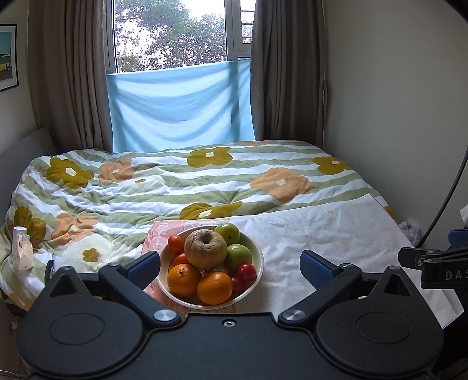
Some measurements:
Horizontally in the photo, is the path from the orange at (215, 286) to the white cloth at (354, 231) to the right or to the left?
right
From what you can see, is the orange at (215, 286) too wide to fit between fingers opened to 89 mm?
no
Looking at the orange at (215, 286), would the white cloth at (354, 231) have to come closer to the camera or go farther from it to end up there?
closer
